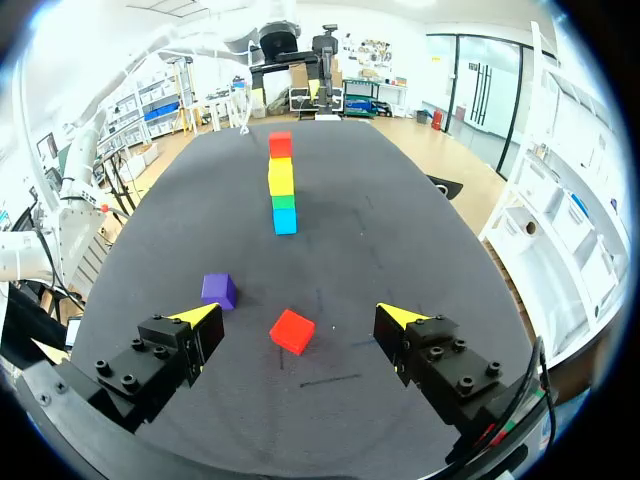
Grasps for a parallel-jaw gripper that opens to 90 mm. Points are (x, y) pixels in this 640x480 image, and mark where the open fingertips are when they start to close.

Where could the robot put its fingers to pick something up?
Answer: [[270, 324], [318, 349]]

